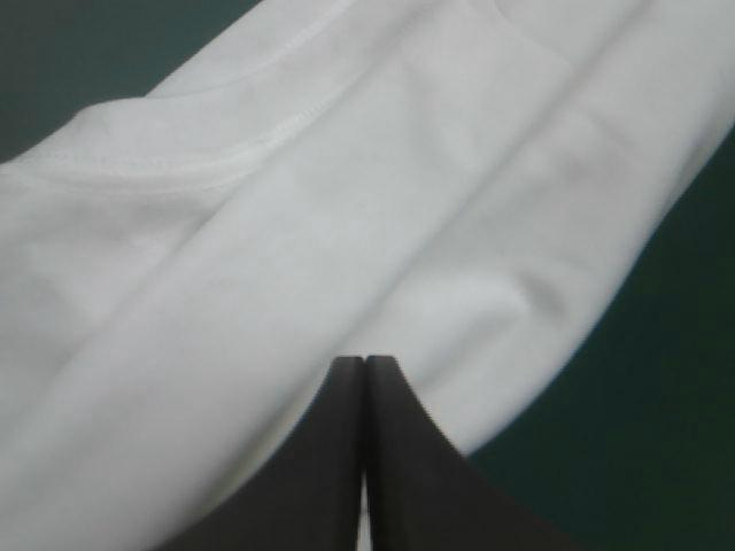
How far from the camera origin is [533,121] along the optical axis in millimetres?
216

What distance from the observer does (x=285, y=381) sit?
0.569 ft

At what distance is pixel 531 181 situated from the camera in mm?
213

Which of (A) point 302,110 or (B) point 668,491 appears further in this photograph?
(B) point 668,491

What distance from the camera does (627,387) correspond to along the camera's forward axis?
225 millimetres

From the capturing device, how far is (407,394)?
0.098m

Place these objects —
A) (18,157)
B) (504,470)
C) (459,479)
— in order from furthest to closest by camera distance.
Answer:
1. (504,470)
2. (18,157)
3. (459,479)

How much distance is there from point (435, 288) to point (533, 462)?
7.4 cm

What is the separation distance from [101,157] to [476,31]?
13.7 centimetres

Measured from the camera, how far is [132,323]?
0.162m

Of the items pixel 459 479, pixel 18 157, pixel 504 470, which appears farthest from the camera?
pixel 504 470

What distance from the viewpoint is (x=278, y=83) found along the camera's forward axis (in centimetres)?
18.2

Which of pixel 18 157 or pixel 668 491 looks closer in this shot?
pixel 18 157

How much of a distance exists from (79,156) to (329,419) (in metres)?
0.115

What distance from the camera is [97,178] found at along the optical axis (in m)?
0.161

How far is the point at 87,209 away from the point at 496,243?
0.133m

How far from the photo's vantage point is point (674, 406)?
0.764 ft

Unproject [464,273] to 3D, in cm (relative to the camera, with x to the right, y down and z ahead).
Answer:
(3.6, 0.9, 19.9)

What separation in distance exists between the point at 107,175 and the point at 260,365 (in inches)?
2.77

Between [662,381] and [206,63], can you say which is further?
[662,381]

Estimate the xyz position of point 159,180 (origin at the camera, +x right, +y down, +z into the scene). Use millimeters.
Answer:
(-59, -19, 166)

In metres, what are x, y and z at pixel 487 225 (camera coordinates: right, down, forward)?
(0.045, -0.008, 0.205)

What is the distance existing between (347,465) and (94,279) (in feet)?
0.368
